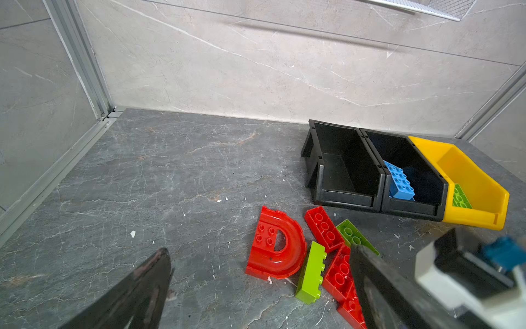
Left or right of the claw is the lime green studded brick at pixel (311, 279)? Format: JSON
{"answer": "right"}
Estimate the vertical offset, in the gripper's own frame, from the end-effector axis to the lime green studded brick at pixel (311, 279). Report lengths in centimetres. No need to be exact. Format: JSON Use signs: + is down.
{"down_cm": 15}
How far to go forward till I'm level with the lime green studded brick at pixel (311, 279) in centimetres? No need to be exact. Format: JSON
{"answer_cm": 8}
